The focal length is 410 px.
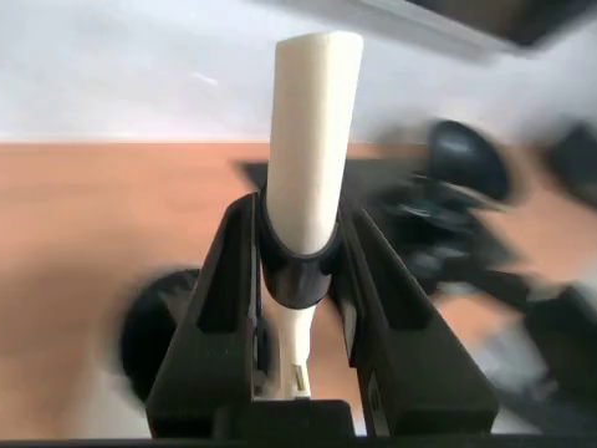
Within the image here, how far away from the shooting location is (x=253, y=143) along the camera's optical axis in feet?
2.899

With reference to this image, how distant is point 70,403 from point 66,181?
33.0 cm

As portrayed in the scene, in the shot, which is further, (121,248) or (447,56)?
(447,56)

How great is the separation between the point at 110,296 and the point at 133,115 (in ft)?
1.112

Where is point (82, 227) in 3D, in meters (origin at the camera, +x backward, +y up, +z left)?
(-0.538, -0.004, 0.303)

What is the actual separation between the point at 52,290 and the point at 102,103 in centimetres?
32.0

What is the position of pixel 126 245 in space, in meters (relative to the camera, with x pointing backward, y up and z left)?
(-0.554, -0.031, 0.246)

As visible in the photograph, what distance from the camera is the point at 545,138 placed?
136.9 cm

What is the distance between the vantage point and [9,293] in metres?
0.436

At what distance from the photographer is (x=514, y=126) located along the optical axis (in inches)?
54.20

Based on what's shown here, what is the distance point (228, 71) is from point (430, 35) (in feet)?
1.676

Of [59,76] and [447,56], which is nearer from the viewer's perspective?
[59,76]

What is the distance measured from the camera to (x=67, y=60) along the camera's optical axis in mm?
542

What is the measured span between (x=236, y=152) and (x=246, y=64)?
181 mm

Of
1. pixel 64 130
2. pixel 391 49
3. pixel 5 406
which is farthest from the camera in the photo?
pixel 391 49

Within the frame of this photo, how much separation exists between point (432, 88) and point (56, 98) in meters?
0.939

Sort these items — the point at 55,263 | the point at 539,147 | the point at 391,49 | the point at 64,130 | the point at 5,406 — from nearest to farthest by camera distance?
the point at 5,406 → the point at 55,263 → the point at 64,130 → the point at 391,49 → the point at 539,147

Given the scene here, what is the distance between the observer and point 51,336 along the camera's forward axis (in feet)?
1.409

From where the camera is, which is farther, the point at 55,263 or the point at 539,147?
the point at 539,147

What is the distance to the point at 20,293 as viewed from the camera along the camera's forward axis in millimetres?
442

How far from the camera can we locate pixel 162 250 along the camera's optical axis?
1.907 feet

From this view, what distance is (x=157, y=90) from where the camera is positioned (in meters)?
0.662

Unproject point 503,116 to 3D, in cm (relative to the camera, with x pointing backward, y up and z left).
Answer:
(-137.2, 35.5, -67.1)
